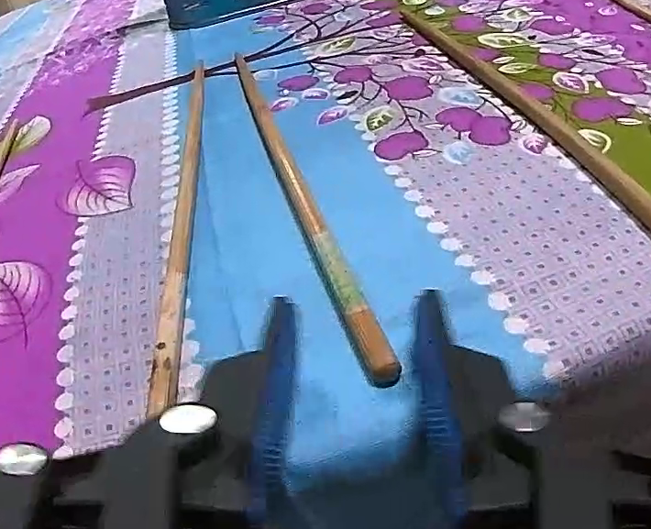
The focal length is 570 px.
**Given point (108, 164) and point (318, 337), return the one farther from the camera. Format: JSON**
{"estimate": "point (108, 164)"}

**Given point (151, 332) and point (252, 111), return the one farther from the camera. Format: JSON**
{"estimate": "point (252, 111)"}

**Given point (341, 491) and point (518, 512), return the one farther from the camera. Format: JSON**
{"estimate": "point (341, 491)"}

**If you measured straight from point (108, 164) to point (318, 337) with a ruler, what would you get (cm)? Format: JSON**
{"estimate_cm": 14.5}

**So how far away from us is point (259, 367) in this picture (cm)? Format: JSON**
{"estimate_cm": 10.0}

